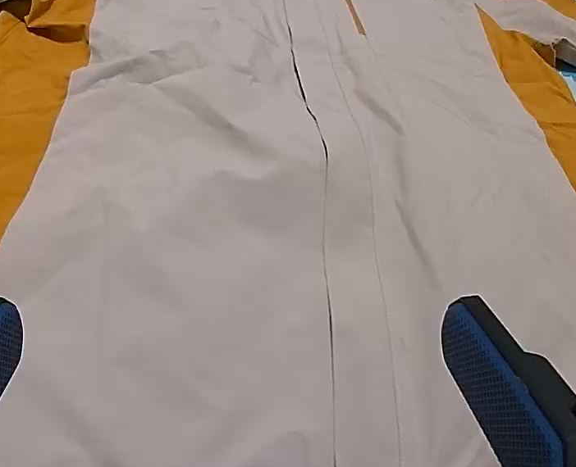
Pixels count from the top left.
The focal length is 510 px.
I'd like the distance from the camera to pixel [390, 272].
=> 12.2 inches, roughly.
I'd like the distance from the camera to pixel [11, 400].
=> 8.9 inches, roughly.
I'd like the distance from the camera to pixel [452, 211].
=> 13.7 inches, roughly.
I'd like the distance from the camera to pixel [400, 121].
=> 15.4 inches, roughly.
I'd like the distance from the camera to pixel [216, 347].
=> 10.5 inches, roughly.
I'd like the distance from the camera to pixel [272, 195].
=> 12.6 inches, roughly.
